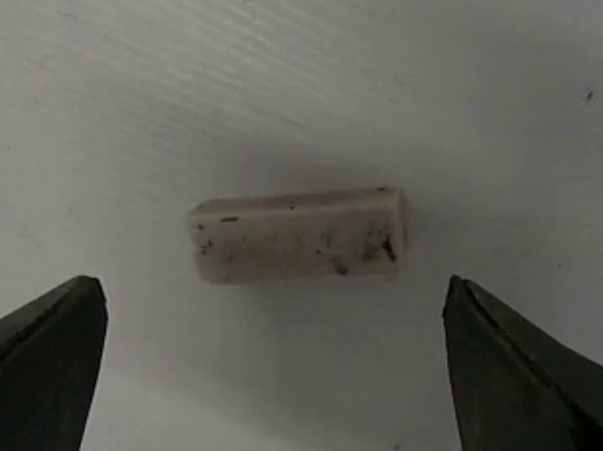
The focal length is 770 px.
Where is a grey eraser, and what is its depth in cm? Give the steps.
Location: (300, 235)
Edges: (193, 243), (407, 229)
Size in the image = sqrt((407 - 193)^2 + (243 - 229)^2) = 214 px
Real size ≈ 5.4 cm
Depth = focal length * real size / size in the image = 770 * 5.4 / 214 = 19.4 cm
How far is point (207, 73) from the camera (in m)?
0.190
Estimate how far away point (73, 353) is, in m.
0.131
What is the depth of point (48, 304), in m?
0.126
